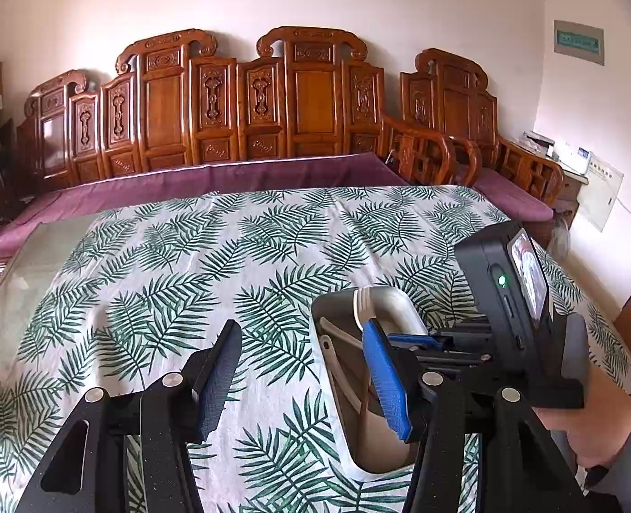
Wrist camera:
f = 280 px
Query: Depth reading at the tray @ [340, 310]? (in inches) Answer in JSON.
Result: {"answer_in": 13.5}
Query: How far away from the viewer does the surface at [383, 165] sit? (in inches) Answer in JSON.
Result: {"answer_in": 45.8}
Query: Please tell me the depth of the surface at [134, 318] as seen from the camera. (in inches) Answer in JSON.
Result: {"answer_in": 13.0}
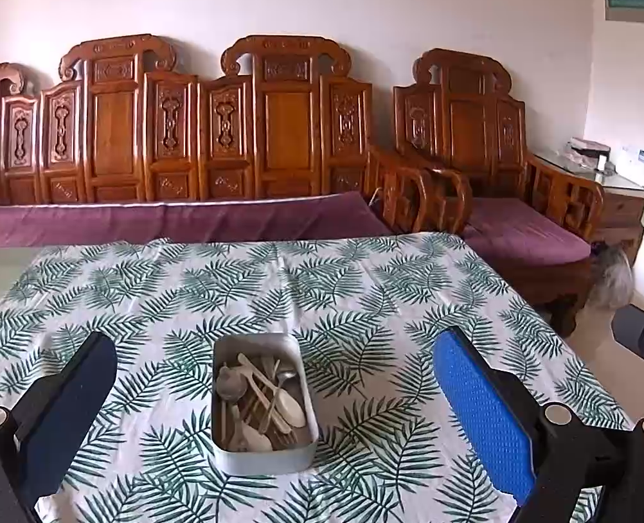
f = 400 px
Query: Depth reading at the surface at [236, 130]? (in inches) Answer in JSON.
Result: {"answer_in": 57.4}
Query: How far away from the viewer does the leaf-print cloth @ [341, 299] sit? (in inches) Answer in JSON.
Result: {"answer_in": 30.1}
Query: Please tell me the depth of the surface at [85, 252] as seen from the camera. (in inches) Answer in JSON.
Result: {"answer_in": 32.7}
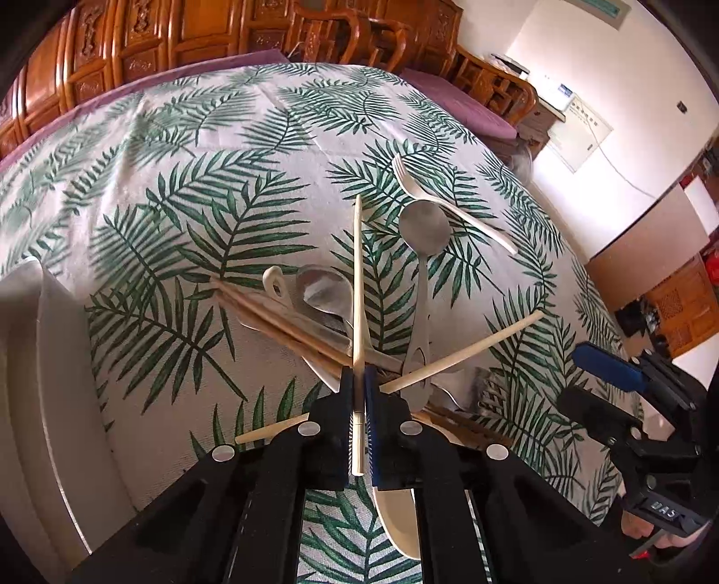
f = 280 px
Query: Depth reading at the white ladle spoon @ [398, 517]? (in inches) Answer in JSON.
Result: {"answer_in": 4.1}
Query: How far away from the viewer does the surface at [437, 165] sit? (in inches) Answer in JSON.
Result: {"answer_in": 10.8}
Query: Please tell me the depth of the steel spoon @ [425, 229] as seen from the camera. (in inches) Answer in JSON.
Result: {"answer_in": 8.0}
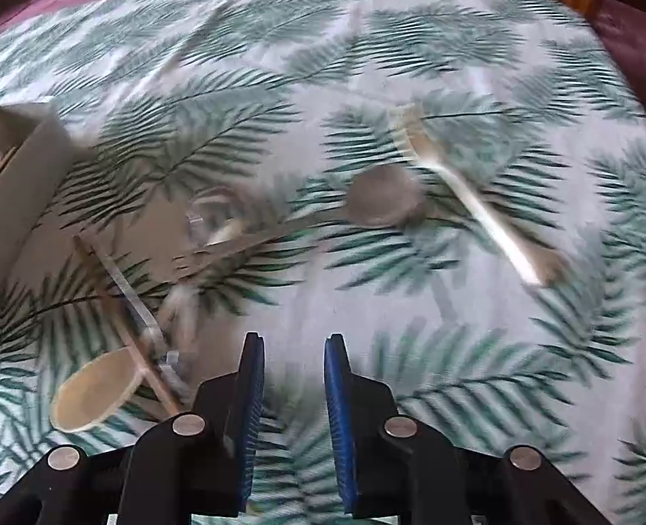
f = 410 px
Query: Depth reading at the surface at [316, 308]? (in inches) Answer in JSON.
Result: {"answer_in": 8.4}
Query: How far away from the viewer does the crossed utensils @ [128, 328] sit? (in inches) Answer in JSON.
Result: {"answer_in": 8.3}
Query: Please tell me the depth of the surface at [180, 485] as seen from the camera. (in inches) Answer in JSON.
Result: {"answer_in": 2.4}
